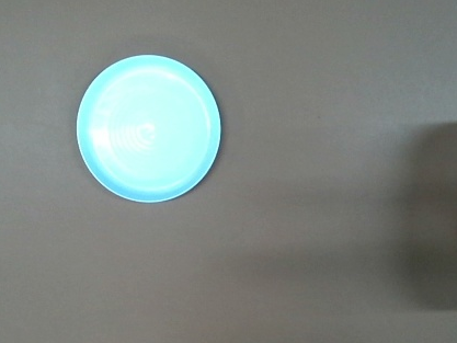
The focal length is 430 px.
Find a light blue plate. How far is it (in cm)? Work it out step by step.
Position in the image: (149, 125)
Edge pixels: (148, 55), (148, 202)
Apparent span = 202 - 55 = 147 px
True span ≈ 18.6 cm
Depth = focal length · true span / apparent span = 430 · 18.6 / 147 = 54.4 cm
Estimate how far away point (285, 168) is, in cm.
56.6
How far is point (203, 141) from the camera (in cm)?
55.6
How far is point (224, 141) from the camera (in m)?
0.56
